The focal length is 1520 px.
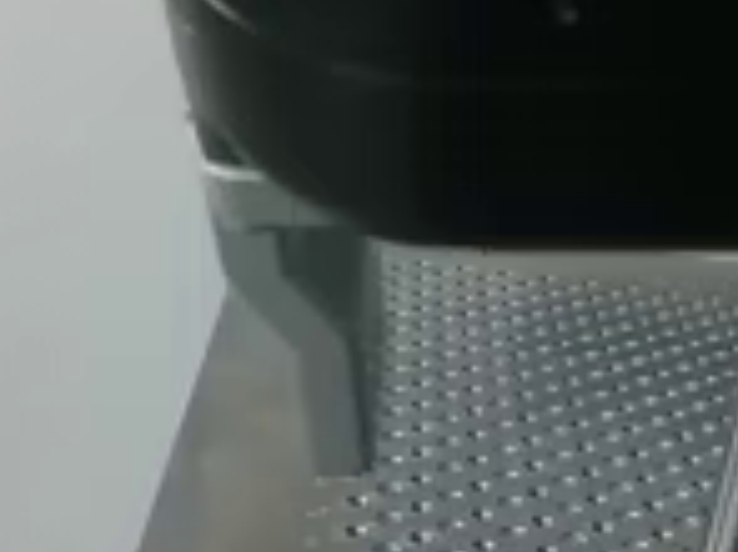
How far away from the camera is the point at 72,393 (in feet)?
4.32

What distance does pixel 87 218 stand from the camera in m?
1.26

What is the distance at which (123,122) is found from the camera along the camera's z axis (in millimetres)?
1225

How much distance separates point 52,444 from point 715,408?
2.789 feet

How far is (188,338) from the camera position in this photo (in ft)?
4.24

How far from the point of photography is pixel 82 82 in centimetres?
121.6

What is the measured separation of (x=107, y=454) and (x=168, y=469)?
866 millimetres

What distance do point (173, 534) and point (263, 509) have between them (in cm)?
3.3

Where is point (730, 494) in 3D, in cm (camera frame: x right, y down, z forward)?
(7.0, 4.2, 28.8)

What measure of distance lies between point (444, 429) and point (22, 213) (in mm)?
779

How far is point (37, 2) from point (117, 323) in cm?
26.5

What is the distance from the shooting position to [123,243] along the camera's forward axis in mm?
1262

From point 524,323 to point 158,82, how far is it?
2.054 ft

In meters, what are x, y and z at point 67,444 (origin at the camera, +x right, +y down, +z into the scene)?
(-0.256, 0.145, 1.334)

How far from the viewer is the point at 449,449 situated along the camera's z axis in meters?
0.53

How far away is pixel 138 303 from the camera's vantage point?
4.207 ft

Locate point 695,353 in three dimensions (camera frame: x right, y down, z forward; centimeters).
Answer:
(14.0, 3.3, 64.6)

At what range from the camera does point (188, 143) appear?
1229 millimetres
